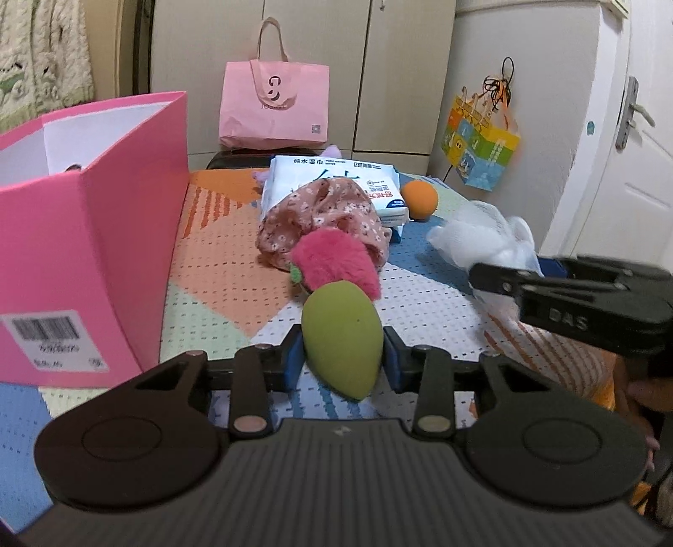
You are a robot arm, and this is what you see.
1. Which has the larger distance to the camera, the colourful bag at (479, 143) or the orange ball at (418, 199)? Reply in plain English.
The colourful bag, it's more distant.
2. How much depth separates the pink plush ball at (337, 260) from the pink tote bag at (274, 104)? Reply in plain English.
Looks like 0.631 meters.
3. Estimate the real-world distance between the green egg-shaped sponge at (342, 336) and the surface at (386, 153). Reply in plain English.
I'd say 1.109 meters.
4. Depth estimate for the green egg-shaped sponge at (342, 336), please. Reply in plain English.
Around 0.127 meters.
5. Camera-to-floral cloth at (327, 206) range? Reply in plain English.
Roughly 0.189 meters from the viewpoint.
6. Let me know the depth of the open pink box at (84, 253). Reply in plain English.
0.078 meters.
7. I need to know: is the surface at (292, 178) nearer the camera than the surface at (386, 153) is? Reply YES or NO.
YES
